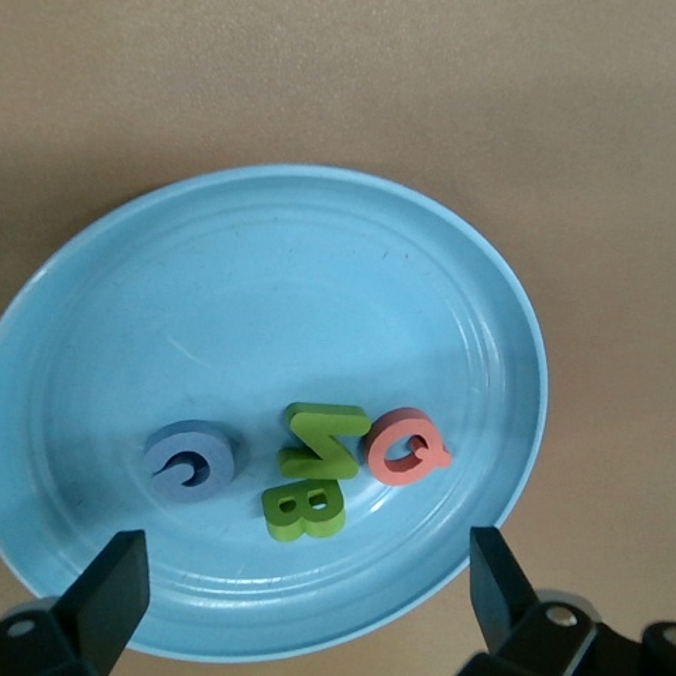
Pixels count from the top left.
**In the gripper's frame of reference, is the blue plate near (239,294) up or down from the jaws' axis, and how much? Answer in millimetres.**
72 millimetres up.

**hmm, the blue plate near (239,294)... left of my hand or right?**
Left.

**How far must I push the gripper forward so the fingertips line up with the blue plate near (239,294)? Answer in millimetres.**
31 millimetres.

